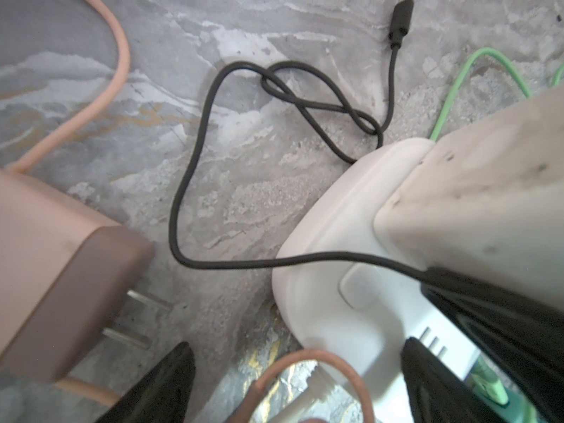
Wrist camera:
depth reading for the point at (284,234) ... 11 centimetres
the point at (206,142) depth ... 10 centimetres
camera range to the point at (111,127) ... 10 centimetres
